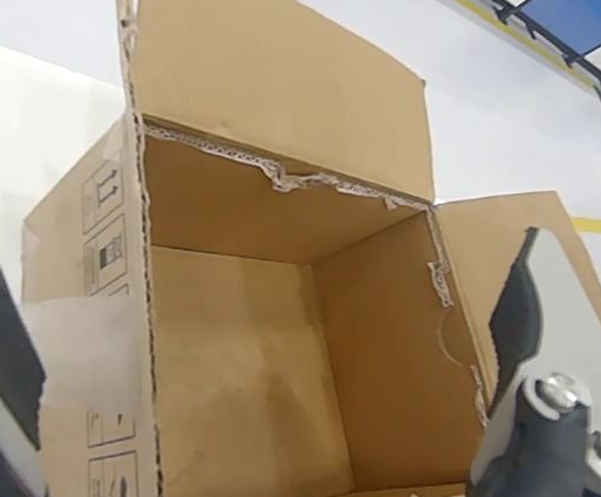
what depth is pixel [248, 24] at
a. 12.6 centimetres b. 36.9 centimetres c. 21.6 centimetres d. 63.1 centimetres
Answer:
b. 36.9 centimetres
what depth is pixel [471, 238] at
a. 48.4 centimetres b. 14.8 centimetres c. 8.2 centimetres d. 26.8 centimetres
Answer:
a. 48.4 centimetres
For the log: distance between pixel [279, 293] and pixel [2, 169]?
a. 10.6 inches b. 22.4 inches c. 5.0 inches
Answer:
a. 10.6 inches
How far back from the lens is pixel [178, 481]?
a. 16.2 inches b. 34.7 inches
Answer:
a. 16.2 inches
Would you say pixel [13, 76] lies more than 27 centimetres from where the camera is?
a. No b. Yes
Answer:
b. Yes
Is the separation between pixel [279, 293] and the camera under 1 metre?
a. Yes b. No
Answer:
a. Yes
